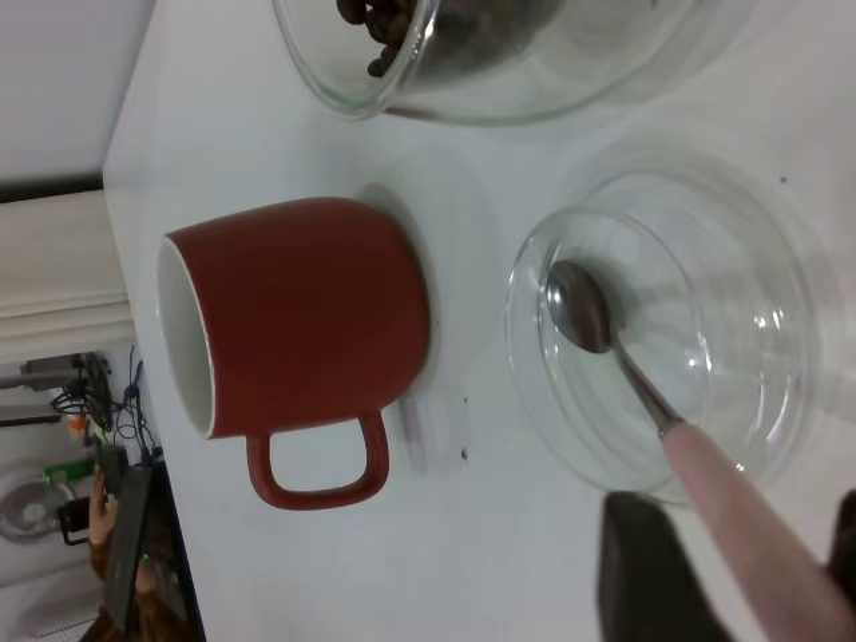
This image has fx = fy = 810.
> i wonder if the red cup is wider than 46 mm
Yep.
